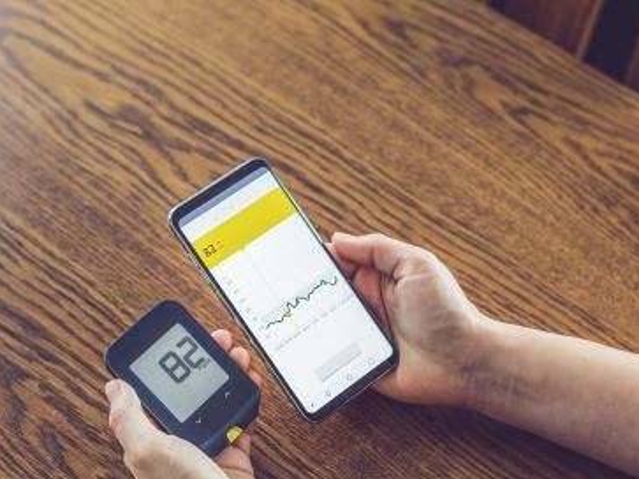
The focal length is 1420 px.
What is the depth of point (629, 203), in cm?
80.0
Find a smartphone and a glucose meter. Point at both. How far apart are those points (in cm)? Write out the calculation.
Smartphone: at (284, 287), depth ≈ 74.5 cm
Glucose meter: at (185, 377), depth ≈ 72.3 cm
Gap across the image ≈ 6.8 cm
Depth gap = 74.5 − 72.3 = 2.2 cm
Straight-line distance = √(gap across the image² + depth gap²) = √(6.8² + 2.2²) = 7.1 cm
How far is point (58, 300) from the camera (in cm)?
75.7
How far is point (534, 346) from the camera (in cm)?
73.9
